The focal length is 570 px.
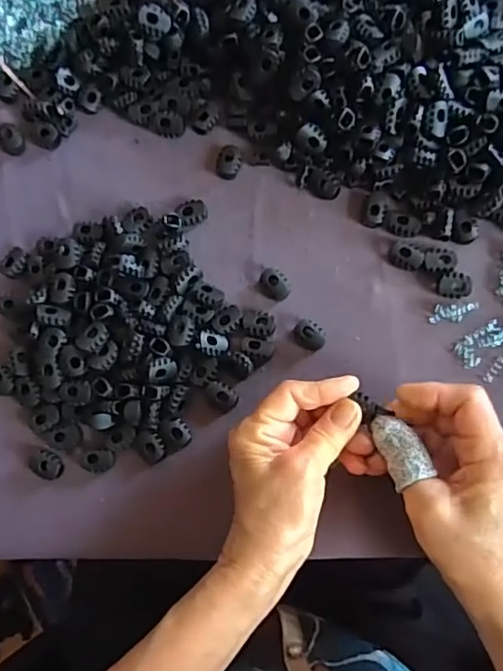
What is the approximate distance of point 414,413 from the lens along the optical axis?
329mm

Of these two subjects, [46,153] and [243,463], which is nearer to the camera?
[243,463]

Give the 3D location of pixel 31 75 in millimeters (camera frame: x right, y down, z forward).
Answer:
(-162, -189, 444)

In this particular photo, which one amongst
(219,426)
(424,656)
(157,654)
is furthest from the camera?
(424,656)

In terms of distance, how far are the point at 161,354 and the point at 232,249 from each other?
0.301 feet

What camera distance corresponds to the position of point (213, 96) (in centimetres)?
42.2

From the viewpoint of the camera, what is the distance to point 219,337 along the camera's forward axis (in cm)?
38.0

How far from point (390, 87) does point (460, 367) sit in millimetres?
186

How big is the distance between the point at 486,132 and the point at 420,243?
0.260ft

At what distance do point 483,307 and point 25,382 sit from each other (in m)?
0.309

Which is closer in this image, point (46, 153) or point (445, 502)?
point (445, 502)

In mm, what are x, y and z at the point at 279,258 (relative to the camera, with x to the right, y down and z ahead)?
(20, -50, 399)

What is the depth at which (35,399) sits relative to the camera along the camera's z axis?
385mm

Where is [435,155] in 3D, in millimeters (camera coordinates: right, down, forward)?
(119, -113, 377)

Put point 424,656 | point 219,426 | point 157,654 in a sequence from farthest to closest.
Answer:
1. point 424,656
2. point 219,426
3. point 157,654

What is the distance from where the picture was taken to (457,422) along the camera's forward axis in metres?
0.305

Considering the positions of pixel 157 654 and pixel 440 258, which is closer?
pixel 157 654

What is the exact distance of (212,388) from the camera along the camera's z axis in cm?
37.2

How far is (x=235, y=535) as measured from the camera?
0.993 ft

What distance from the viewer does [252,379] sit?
0.380 meters

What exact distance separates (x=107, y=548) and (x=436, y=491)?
0.212 m

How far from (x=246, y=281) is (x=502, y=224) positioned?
6.90 inches

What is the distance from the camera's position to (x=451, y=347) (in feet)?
1.217
